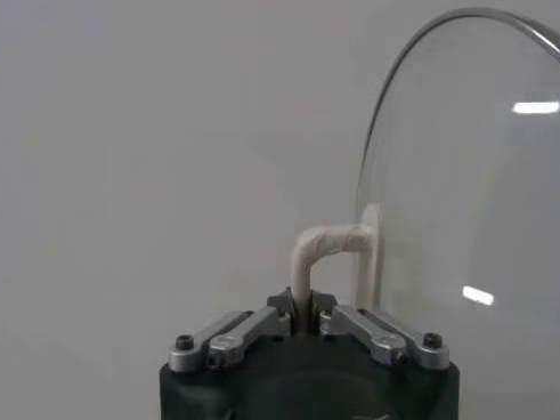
lens-to-pixel (269, 95) distance (meters):
0.509
viewer distance to pixel (45, 313) (meters):
0.560
pixel (102, 78) depth estimate (meters):
0.546
depth reading for pixel (187, 320) (meters):
0.529
pixel (135, 348) depth (from camera) (meters):
0.541
depth of pixel (238, 280) (meters):
0.518
pixel (105, 374) distance from viewpoint (meters):
0.549
